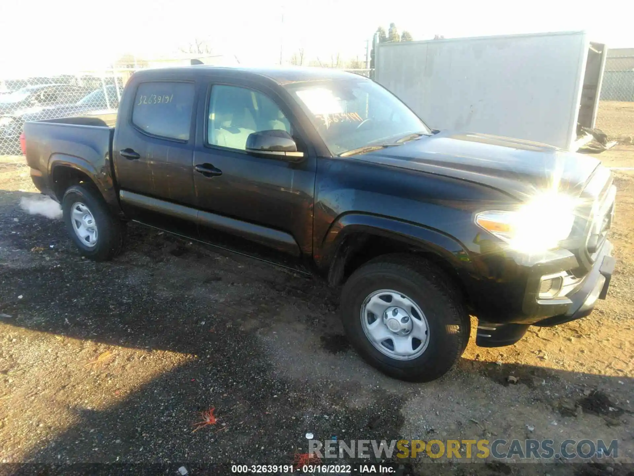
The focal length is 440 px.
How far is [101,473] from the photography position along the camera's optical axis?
7.47 ft

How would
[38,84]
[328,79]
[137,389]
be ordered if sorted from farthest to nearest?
[38,84] > [328,79] > [137,389]

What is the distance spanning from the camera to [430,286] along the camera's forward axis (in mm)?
2578

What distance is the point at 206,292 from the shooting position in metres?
4.10

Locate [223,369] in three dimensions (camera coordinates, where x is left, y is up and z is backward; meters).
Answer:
(0.64, -0.90, -3.03)

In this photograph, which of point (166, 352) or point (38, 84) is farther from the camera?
point (38, 84)

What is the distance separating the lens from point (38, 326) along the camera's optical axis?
11.7 ft

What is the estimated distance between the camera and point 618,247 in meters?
4.64

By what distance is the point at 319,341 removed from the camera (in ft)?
11.0

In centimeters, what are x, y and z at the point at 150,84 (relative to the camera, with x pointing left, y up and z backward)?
(150, 138, -398)

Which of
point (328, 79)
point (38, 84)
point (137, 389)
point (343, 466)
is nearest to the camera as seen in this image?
point (343, 466)

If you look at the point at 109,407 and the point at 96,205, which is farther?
the point at 96,205

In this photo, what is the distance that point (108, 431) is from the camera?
2525mm

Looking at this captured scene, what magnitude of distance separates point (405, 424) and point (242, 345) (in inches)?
52.1

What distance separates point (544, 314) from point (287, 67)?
106 inches

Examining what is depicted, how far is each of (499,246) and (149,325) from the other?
269 cm

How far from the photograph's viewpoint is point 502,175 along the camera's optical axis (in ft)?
8.48

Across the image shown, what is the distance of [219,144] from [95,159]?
1532 millimetres

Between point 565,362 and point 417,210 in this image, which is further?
point 565,362

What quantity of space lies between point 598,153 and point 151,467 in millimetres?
9281

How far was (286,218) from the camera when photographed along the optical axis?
309cm

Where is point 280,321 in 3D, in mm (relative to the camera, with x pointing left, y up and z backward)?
(296, -680, -3629)

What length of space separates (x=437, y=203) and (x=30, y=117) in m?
11.2
